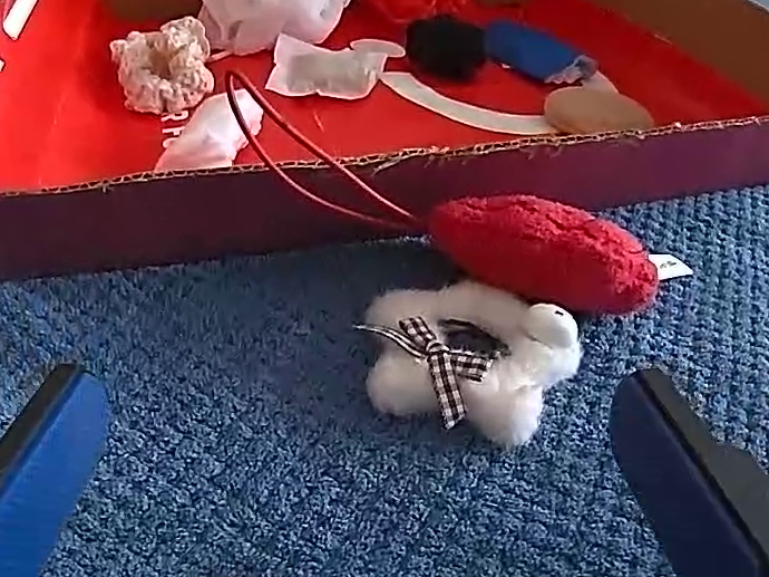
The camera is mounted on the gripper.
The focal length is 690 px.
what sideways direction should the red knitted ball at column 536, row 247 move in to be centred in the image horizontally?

left

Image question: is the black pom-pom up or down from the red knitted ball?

up

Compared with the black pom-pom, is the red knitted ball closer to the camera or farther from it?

closer

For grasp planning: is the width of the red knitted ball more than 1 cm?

yep

